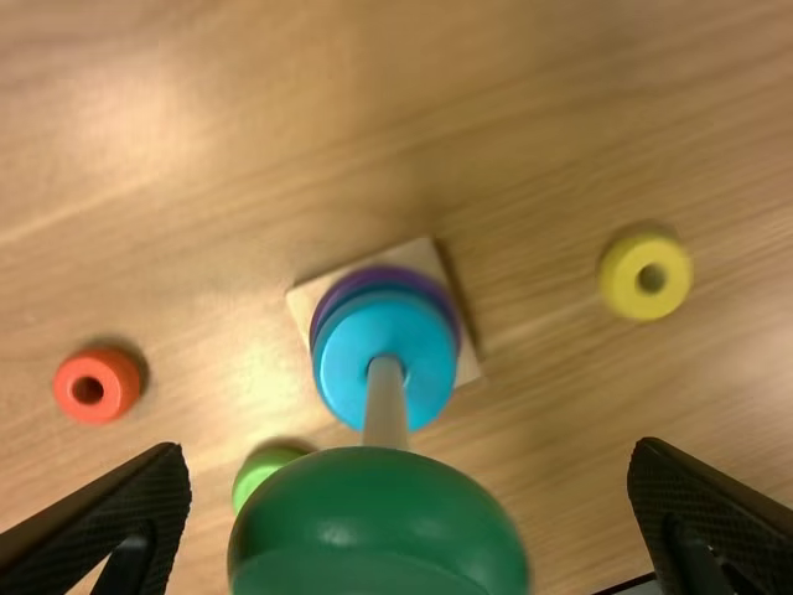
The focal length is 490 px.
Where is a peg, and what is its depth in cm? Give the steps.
Pixel: (385, 407)
Endpoints: (367, 402), (404, 402)
Span in the image = 404 - 367 = 37 px
True span: about 1.2 cm
Depth = focal length * true span / span in the image = 490 * 1.2 / 37 = 15.9 cm
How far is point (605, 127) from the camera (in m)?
0.27
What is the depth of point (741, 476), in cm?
30.8
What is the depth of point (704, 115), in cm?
27.1
